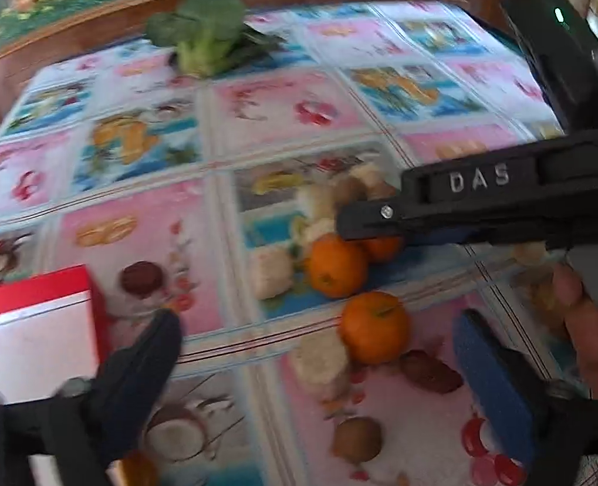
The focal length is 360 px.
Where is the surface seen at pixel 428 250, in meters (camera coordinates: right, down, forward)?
(0.078, 0.005, 0.209)

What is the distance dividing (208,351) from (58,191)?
0.667ft

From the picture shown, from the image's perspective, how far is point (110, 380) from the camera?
0.252 feet

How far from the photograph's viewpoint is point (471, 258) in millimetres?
204

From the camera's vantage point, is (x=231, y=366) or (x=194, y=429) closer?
(x=194, y=429)

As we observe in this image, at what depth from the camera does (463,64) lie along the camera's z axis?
0.390m

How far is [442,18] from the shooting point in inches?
19.26

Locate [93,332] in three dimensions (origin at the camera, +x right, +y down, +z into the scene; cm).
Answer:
(-10.1, 4.5, 15.2)

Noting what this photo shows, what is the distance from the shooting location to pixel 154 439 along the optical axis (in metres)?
0.145

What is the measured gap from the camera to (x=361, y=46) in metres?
0.416

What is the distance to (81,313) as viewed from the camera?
0.184 metres

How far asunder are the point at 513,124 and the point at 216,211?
0.292 metres

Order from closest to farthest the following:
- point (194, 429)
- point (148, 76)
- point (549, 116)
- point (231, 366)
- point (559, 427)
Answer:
point (559, 427), point (194, 429), point (231, 366), point (549, 116), point (148, 76)

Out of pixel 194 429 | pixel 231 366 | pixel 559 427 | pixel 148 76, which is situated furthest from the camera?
pixel 148 76

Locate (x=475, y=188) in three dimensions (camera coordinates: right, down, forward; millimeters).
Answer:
(55, -17, 103)

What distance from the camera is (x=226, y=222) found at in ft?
0.756

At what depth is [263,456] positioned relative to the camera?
0.141 m

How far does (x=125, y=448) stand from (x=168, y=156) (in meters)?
0.246

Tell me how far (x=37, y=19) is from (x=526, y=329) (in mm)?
1437

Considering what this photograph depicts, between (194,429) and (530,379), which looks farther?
(194,429)

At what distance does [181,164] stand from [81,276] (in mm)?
128

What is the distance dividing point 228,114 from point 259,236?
15.2 cm

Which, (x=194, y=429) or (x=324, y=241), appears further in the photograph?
(x=324, y=241)
